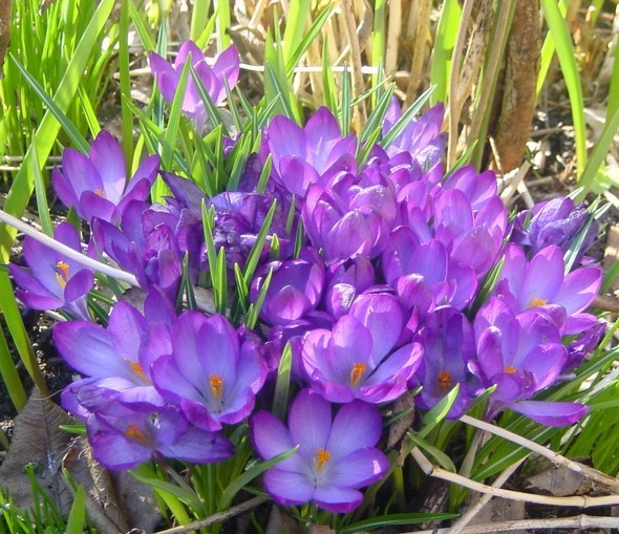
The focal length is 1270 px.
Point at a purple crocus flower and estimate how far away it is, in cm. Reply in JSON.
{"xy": [150, 438], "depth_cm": 50.2}
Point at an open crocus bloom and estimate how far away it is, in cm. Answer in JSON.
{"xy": [321, 452], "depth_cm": 51.8}
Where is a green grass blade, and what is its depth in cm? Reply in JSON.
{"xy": [55, 109], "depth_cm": 61.6}
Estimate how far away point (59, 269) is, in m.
0.57
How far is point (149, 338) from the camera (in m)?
0.50
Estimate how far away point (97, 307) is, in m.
0.58
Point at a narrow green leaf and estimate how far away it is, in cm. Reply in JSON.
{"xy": [393, 521], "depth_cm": 55.4}
